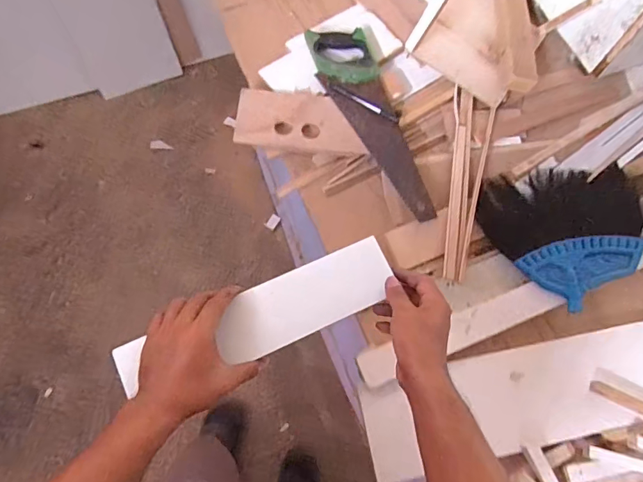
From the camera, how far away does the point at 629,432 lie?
678 mm

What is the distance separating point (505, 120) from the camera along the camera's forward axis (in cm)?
88.1

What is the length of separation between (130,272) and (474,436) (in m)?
1.350

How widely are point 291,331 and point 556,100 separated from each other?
2.408ft

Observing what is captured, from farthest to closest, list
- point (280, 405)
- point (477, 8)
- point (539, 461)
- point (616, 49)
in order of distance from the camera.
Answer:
point (280, 405) → point (477, 8) → point (616, 49) → point (539, 461)

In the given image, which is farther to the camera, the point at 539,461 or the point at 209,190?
the point at 209,190

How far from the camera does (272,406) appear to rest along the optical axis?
1.346 m

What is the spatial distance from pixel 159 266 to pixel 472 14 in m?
1.185

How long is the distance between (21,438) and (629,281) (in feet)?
5.256

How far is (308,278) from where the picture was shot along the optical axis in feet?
1.797

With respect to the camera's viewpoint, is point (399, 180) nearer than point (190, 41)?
Yes

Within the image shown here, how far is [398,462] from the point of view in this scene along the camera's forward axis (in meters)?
0.633

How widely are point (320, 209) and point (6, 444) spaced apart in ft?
4.014

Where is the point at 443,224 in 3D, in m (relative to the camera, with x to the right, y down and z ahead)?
(0.212, -0.029, 0.772)

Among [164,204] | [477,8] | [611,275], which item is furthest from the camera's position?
[164,204]

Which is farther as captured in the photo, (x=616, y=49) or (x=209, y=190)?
(x=209, y=190)

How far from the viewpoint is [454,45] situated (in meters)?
0.884

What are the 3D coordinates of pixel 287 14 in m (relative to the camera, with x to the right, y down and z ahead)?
(-0.072, -0.476, 0.936)

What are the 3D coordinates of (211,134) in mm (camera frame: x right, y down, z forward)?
(-387, -375, 1567)

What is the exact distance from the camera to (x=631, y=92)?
88.4 cm

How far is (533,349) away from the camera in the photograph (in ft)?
2.353

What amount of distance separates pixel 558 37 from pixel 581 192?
0.357 metres

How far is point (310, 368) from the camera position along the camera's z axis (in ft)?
4.548
